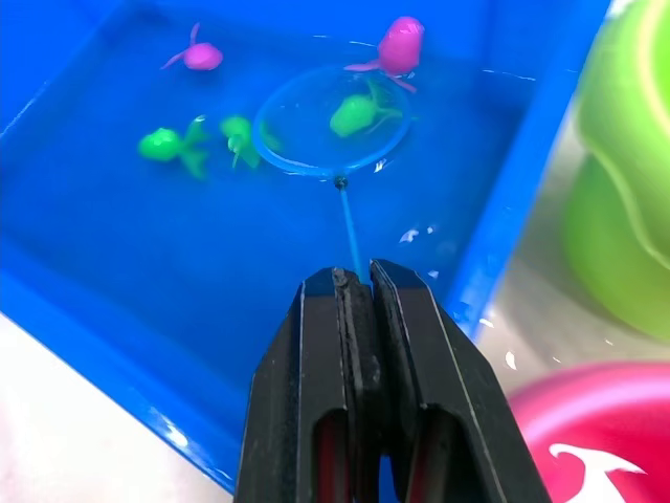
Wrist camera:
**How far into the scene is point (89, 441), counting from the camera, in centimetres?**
19.1 cm.

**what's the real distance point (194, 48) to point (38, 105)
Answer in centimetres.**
10.3 cm.

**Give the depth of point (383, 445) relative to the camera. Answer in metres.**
0.063 m.

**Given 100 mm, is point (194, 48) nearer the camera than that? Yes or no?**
No.

